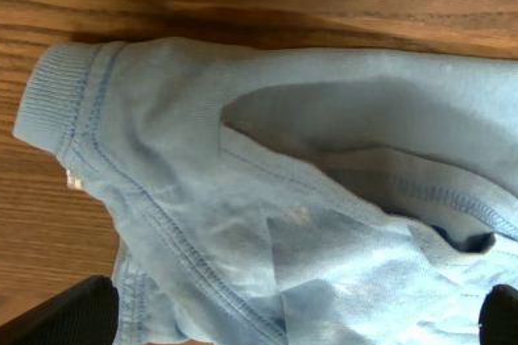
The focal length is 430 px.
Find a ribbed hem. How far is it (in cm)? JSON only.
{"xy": [44, 128], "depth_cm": 14.8}
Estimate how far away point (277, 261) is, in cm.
17.4
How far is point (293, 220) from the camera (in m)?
0.17
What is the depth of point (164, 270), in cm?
18.0
